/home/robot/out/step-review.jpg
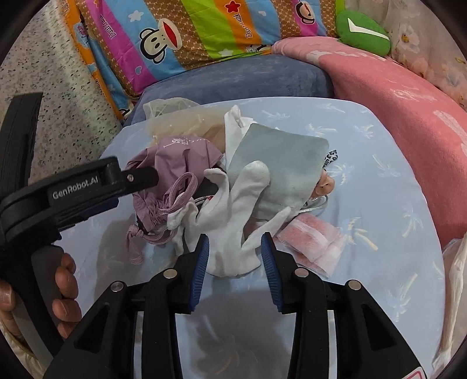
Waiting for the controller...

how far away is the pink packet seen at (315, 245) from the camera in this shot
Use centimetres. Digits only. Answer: 13.3
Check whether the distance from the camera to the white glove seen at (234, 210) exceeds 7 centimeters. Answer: yes
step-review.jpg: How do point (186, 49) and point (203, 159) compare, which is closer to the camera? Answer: point (203, 159)
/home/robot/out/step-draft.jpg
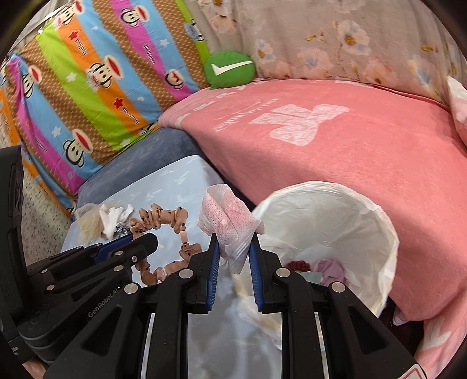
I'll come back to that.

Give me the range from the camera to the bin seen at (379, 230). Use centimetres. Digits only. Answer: 20.9
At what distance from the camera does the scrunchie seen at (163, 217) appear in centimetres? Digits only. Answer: 15.3
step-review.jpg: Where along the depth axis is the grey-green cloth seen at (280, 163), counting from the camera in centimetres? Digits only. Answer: 14.0
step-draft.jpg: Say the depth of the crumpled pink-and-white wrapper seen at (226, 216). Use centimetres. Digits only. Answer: 11.9
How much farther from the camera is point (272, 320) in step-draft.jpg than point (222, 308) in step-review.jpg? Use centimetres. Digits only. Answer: 2.9
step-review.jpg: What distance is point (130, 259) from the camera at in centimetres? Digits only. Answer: 18.6
